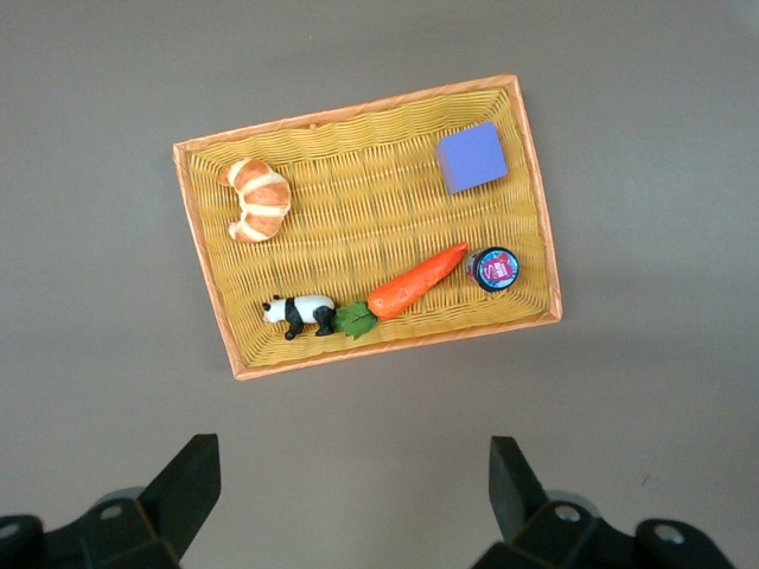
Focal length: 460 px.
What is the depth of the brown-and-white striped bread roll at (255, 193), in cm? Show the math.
Physical size ≈ 9.7 cm
Opposite edges: (249, 159), (265, 239)
Apparent size = √((265 - 249)² + (239 - 159)²) = 82 px
Depth = focal length · physical size / apparent size = 460 · 9.7 / 82 = 54.4 cm
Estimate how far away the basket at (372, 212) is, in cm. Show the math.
Physical size ≈ 40.4 cm
Opposite edges: (200, 266), (544, 194)
Apparent size = √((544 - 200)² + (266 - 194)²) = 351 px
Depth = focal length · physical size / apparent size = 460 · 40.4 / 351 = 52.9 cm
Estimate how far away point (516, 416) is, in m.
0.604
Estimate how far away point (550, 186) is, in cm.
57.5
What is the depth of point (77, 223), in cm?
59.2
